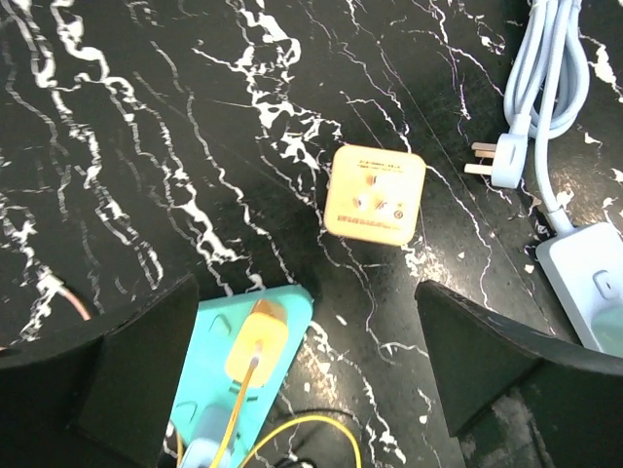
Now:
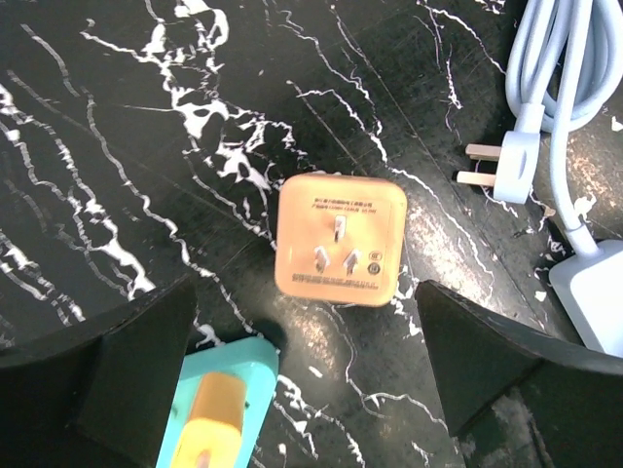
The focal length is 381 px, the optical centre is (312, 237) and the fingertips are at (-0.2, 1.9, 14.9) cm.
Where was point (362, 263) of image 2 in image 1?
[390, 209]
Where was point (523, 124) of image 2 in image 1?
[514, 128]
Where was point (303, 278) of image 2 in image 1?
[345, 219]
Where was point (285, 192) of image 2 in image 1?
[337, 155]
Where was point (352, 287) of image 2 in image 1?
[381, 227]
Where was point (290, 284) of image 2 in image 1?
[335, 223]
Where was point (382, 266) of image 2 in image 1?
[404, 213]
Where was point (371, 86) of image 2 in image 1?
[403, 99]
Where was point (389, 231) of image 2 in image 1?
[412, 188]
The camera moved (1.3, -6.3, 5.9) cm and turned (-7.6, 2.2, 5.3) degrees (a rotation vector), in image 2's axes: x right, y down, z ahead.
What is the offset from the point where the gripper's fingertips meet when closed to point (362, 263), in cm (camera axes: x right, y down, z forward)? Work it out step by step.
Match in image 1: (390, 209)
Lens distortion: small
Without the rotation = (390, 209) rotated by (7.6, -2.2, -5.3) degrees = (371, 151)
Disparity in y = 151 - 263 = -112 px
Pixels from centre = 151 - 237 = -86 px
Depth = (focal length · move down - pixels from centre · move ahead) / disparity = (381 · (-6.3) - (-86) · 5.9) / (-112) = (-2400.3 - (-507.4)) / (-112) = -1892.9 / (-112) = 16.9 cm
Right of the camera = (x - centre x) · depth / focal length = (362 - 312) · 16.9 / 381 = 2.2 cm
Down from the camera = (y - centre y) · depth / focal length = (263 - 237) · 16.9 / 381 = 1.2 cm
From the fingertips = (right, down, depth) - fingertips = (2.2, 1.2, 16.9) - (-0.2, 1.9, 14.9) = (2.4, -0.7, 2.0) cm
Between the fingers? no
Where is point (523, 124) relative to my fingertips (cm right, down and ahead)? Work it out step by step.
Match in image 1: (514, 128)
Lens distortion: small
Without the rotation = (514, 128) rotated by (7.6, -2.2, -5.3) degrees = (492, 55)
Disparity in y = 55 - 124 = -69 px
Pixels from centre = 55 - 237 = -182 px
Depth = (focal length · move down - pixels from centre · move ahead) / disparity = (381 · (-6.3) - (-182) · 5.9) / (-69) = (-2400.3 - (-1073.8)) / (-69) = -1326.5 / (-69) = 19.2 cm
Right of the camera = (x - centre x) · depth / focal length = (523 - 312) · 19.2 / 381 = 10.6 cm
Down from the camera = (y - centre y) · depth / focal length = (124 - 237) · 19.2 / 381 = -5.7 cm
From the fingertips = (right, down, depth) - fingertips = (10.6, -5.7, 19.2) - (-0.2, 1.9, 14.9) = (10.8, -7.6, 4.3) cm
Between the fingers? no
